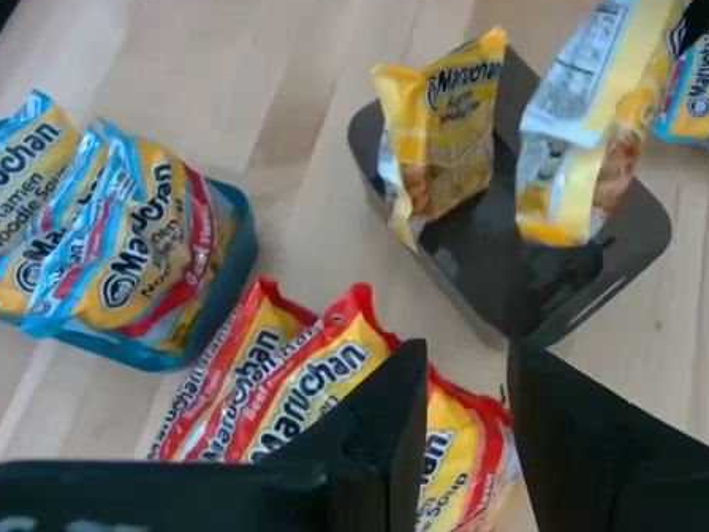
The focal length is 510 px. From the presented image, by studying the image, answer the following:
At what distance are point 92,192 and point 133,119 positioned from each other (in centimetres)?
13.5

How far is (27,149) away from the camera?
1.126 feet

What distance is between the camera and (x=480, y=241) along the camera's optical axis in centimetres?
39.5

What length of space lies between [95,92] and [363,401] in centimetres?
46.4

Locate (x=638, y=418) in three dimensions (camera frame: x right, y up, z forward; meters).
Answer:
(0.038, -0.021, 0.065)

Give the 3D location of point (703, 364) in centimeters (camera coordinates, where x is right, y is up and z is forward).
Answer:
(26.5, -7.6, 35.8)

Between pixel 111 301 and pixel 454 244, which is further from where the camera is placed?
pixel 454 244

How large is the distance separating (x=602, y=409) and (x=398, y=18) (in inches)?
18.24

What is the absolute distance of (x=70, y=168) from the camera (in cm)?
34.5

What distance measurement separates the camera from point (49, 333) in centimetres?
25.8

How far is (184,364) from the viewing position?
0.335m

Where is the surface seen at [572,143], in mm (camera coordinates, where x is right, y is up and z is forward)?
(83, 47, 187)

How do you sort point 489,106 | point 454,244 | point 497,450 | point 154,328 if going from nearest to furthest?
point 497,450 → point 154,328 → point 489,106 → point 454,244

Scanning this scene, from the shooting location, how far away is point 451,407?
233mm

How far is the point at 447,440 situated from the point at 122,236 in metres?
0.196

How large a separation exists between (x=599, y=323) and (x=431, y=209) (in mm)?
165

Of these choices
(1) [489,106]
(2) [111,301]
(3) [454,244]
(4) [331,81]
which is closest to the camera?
(2) [111,301]

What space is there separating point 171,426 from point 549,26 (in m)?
0.445

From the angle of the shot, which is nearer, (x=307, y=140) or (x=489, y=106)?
(x=489, y=106)

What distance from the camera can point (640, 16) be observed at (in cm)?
18.9

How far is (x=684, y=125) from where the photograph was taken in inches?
15.20

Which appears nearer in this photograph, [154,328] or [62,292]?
[62,292]

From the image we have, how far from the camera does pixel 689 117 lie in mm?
386
